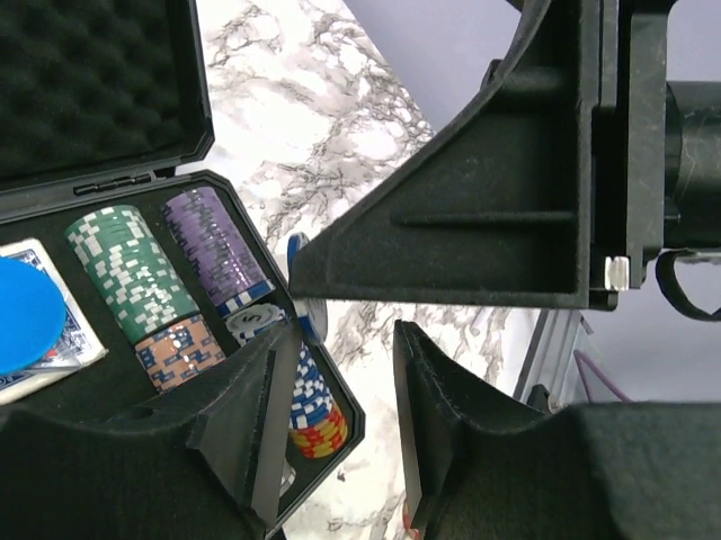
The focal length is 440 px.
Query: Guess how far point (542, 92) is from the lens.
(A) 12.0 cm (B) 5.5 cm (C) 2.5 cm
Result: A
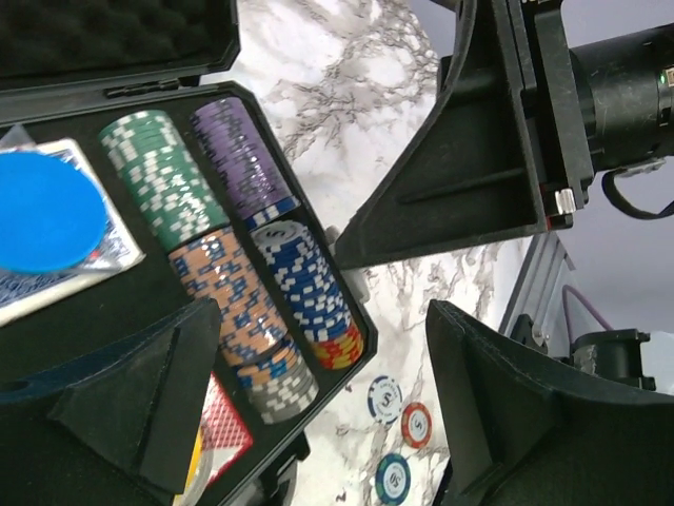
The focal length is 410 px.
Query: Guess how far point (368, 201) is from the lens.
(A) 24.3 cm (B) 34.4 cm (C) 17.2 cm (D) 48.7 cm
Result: C
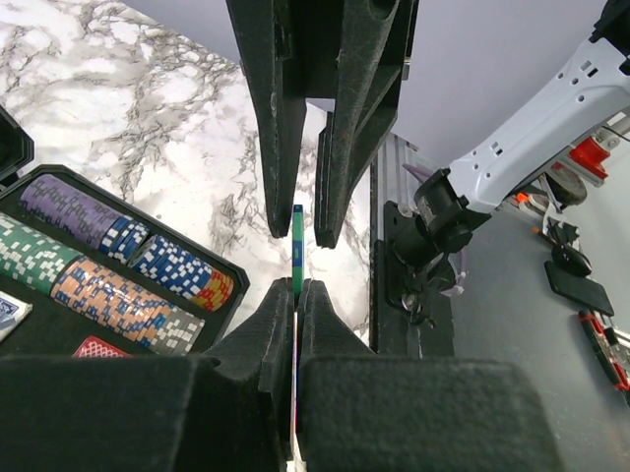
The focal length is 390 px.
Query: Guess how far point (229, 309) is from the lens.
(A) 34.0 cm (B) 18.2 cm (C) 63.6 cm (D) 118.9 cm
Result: A
